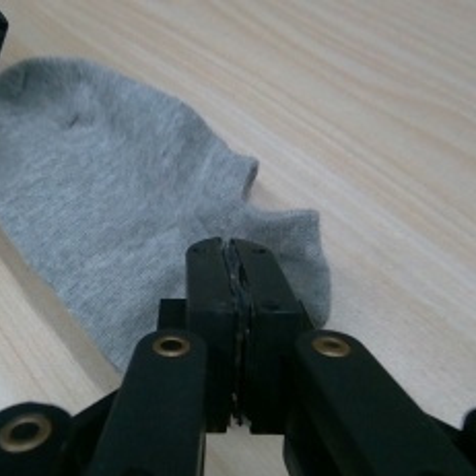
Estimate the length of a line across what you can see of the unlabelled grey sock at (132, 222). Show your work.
Actual size ≈ 7.4 cm
Edge pixels: (54, 288), (224, 145)
Size in the image = sqrt((224 - 54)^2 + (288 - 145)^2) = 222 px
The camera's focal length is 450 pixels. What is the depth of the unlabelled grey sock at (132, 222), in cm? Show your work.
Distance from the camera = focal length * actual size / size in the image = 450 * 7.4 / 222 = 15.0 cm
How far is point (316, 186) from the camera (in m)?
0.172
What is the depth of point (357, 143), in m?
0.180
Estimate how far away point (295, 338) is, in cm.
7.3
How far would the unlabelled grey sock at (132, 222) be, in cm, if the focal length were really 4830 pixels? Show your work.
Distance from the camera = focal length * actual size / size in the image = 4830 * 7.4 / 222 = 161.0 cm
